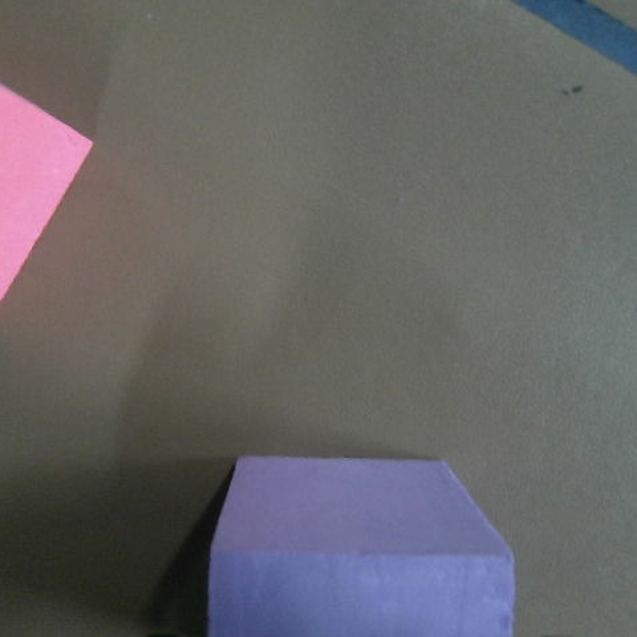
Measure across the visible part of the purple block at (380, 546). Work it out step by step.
True size ≈ 5.9 cm
Opposite edges: (212, 546), (507, 546)
Size in pixels = 507 − 212 = 295 px
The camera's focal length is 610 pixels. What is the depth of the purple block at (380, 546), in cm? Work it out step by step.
Depth = focal length × true size ÷ size in pixels = 610 × 5.9 ÷ 295 = 12.2 cm
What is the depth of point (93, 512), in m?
0.18
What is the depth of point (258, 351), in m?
0.18
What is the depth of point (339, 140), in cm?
17.2
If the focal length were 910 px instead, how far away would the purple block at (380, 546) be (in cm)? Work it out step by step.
Depth = focal length × true size ÷ size in pixels = 910 × 5.9 ÷ 295 = 18.2 cm
